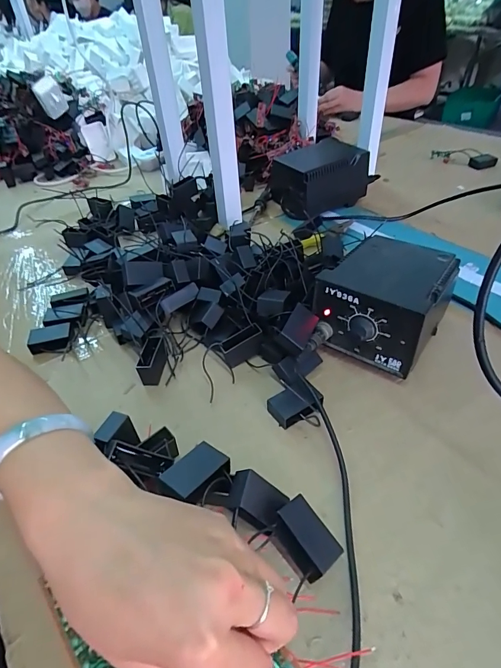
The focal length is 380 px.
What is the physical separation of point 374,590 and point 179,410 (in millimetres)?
223

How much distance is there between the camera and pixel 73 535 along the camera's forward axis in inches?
6.95

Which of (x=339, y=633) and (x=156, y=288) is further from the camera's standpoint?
(x=156, y=288)

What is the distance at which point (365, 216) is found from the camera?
65.4cm

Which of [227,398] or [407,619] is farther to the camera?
[227,398]

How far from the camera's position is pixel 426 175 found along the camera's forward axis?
86.2cm

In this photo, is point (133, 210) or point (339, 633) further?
point (133, 210)

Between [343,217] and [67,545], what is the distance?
2.049ft

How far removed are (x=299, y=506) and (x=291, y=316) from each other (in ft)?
0.602

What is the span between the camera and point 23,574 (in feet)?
0.929

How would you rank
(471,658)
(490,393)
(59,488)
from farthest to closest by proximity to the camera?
(490,393), (471,658), (59,488)

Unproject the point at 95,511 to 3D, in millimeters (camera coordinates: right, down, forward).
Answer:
(-76, 87, 185)

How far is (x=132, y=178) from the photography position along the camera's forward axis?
87.4 centimetres

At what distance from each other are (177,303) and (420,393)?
0.285m

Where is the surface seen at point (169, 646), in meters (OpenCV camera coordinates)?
(-0.032, 0.125, 0.152)

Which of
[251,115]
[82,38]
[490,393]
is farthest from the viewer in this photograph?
[82,38]

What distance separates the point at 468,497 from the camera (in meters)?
0.300

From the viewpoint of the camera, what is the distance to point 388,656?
9.23 inches

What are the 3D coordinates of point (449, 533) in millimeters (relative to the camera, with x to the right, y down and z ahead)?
(149, 150, 284)

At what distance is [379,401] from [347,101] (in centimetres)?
113.0

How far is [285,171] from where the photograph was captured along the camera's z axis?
0.671 meters

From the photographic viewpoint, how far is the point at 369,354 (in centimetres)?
39.5

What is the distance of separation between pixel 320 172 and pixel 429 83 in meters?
0.868
